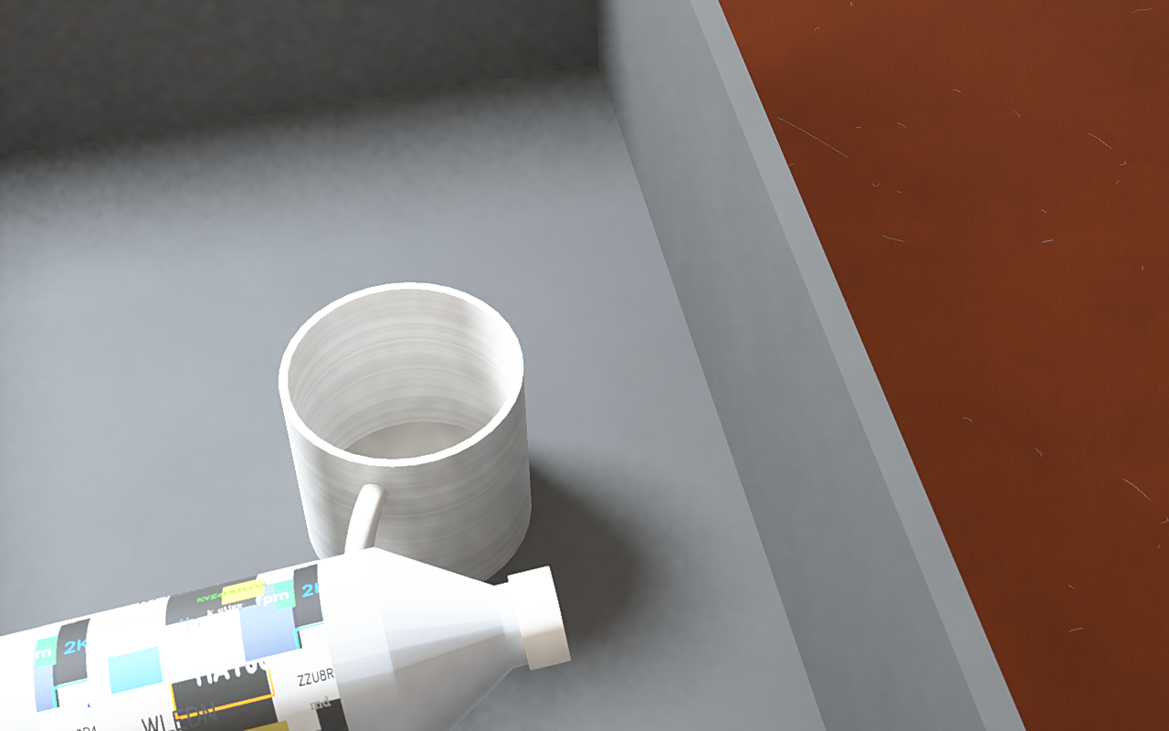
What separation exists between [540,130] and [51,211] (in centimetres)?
23.3

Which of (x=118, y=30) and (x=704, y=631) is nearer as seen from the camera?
(x=704, y=631)

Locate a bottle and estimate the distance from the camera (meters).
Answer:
(288,652), 0.566 meters

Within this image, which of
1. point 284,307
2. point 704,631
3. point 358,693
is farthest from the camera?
point 284,307

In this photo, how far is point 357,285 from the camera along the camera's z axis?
864mm

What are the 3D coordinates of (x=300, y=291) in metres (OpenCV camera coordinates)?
(-0.127, -0.033, 0.862)

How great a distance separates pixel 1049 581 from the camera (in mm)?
755

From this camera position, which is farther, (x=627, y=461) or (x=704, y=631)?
(x=627, y=461)

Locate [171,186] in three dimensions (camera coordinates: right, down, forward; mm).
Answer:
(-194, -84, 908)

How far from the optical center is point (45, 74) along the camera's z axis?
0.897 metres

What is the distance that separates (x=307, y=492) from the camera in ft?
2.397

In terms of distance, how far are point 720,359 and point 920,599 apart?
24.2 centimetres

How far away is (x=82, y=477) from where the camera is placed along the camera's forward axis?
0.793m

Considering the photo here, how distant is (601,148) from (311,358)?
23.4 centimetres

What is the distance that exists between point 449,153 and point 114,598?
0.924 ft

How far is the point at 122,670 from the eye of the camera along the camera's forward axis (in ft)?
1.857

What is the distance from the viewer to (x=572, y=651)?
0.733 metres

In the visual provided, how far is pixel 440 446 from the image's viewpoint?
796 mm
